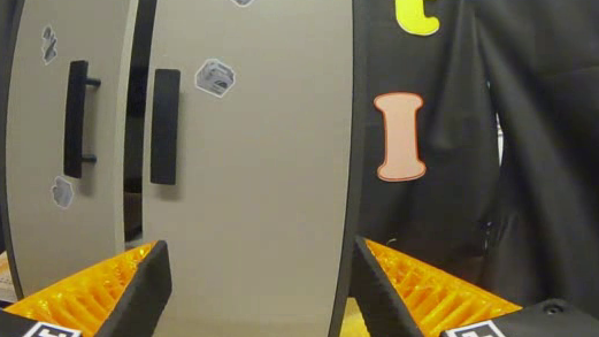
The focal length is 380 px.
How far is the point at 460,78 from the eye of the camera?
109.5 centimetres

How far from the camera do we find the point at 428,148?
111.6cm

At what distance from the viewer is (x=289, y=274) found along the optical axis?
1.476 ft

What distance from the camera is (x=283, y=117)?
1.380 ft

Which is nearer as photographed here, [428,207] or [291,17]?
[291,17]

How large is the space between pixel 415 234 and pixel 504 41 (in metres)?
0.729

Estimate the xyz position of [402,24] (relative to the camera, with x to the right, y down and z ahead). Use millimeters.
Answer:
(349, -512, 1079)

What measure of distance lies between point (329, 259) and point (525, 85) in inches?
33.22

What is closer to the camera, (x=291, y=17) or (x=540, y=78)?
(x=291, y=17)

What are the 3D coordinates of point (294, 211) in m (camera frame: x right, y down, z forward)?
(-0.005, 0.058, 0.438)

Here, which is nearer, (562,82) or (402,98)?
(562,82)

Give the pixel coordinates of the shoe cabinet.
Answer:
(202, 107)

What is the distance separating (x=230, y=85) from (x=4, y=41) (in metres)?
1.087

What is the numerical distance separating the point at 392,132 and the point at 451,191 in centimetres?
29.2

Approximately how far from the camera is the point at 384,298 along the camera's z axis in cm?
11.7

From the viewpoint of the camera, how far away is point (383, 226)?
1.122m

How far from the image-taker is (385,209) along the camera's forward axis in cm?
111.7

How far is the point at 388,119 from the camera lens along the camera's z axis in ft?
3.580
